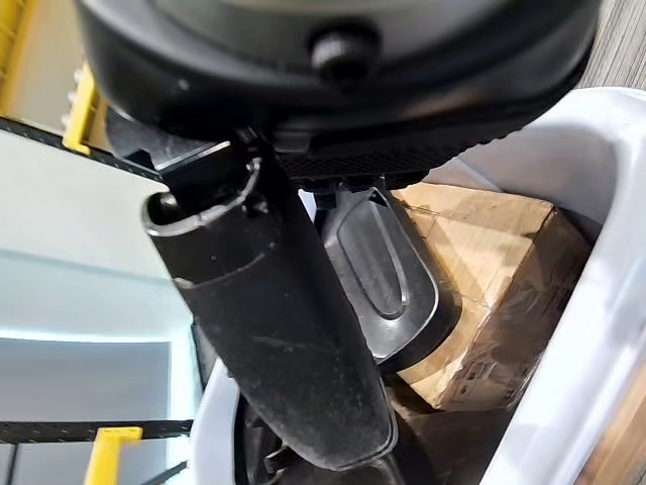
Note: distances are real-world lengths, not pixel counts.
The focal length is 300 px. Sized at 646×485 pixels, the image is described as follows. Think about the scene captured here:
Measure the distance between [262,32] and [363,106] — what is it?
2.0 centimetres

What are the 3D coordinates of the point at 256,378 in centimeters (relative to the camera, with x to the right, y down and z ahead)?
(-1.6, 2.9, 7.3)

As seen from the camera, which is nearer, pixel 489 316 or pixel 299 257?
pixel 299 257

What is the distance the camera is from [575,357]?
0.123 m

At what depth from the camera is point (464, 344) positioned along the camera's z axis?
0.245 meters

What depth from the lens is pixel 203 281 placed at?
61 mm

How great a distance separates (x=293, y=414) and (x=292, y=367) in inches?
0.64

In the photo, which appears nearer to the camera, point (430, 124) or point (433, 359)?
point (430, 124)

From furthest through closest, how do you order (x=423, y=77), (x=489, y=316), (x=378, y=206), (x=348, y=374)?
(x=378, y=206), (x=489, y=316), (x=348, y=374), (x=423, y=77)

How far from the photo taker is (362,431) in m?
0.085

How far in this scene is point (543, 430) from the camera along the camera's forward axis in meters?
0.125

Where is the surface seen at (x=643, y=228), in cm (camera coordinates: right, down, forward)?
(12.3, -1.0, 11.5)

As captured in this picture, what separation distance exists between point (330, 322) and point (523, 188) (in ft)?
0.747

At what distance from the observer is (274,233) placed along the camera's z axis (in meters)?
0.061

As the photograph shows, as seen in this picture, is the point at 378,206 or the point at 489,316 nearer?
the point at 489,316

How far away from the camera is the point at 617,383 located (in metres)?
0.120

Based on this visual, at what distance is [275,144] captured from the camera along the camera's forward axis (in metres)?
0.062

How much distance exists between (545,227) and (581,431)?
0.148 metres

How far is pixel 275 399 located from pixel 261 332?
21 mm

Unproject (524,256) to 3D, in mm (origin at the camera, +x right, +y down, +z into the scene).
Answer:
(151, 1, 228)

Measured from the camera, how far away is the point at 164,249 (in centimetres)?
5.8

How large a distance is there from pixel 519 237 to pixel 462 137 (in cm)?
20.9

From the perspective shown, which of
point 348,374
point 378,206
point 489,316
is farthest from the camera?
point 378,206
